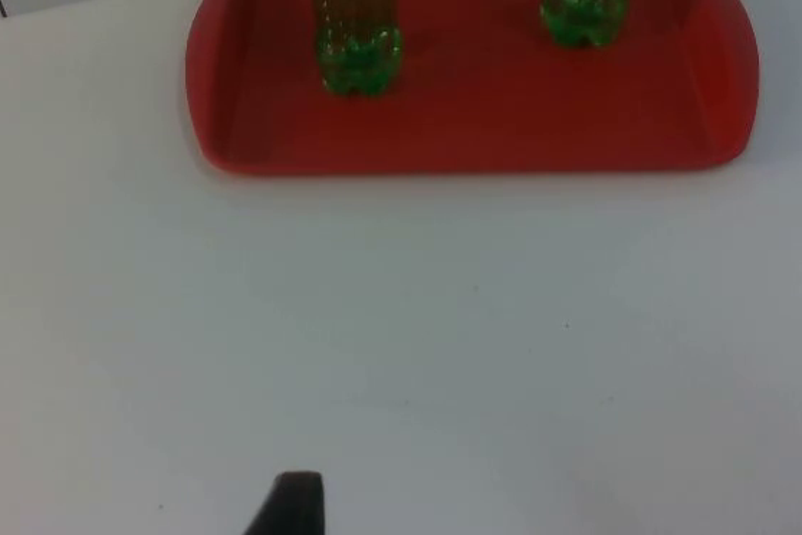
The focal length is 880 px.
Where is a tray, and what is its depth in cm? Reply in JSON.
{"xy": [459, 114], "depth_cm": 59.7}
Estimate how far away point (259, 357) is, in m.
0.483
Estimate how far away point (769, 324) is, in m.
0.476
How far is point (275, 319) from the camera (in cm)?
49.9
